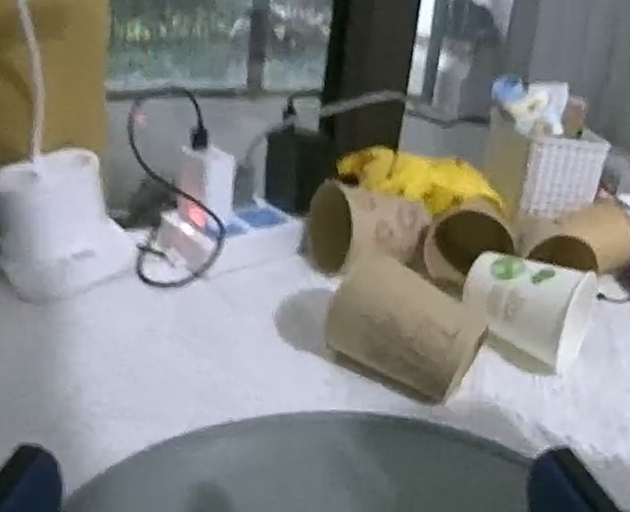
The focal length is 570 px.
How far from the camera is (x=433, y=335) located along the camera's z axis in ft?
1.02

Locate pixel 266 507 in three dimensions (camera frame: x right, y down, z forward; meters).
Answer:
(-0.022, 0.117, 0.244)

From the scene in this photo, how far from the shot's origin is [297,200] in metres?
0.47

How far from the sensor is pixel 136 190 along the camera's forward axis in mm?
494

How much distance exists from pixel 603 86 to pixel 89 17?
0.77 m

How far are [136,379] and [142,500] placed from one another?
0.09m

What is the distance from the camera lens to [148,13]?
0.51 meters

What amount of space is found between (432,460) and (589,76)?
726 mm

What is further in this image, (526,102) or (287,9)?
(287,9)

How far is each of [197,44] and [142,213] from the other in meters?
0.19

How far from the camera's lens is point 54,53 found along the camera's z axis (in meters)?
0.37

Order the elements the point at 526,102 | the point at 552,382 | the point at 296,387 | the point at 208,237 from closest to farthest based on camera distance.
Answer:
the point at 296,387, the point at 552,382, the point at 208,237, the point at 526,102

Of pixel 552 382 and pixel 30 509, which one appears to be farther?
pixel 552 382

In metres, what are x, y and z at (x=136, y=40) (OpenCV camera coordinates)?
(-0.176, -0.219, 0.519)

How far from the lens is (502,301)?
368 mm

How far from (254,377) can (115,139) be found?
278mm

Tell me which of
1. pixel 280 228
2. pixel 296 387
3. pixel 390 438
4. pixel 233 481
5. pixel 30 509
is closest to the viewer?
pixel 30 509

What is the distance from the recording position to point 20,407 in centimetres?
27.9

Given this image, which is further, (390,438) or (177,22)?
(177,22)

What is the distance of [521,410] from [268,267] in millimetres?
225

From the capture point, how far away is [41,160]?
0.40 m

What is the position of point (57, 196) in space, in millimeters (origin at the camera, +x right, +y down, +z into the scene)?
(-193, -47, 394)

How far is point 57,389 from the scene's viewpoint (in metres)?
0.30
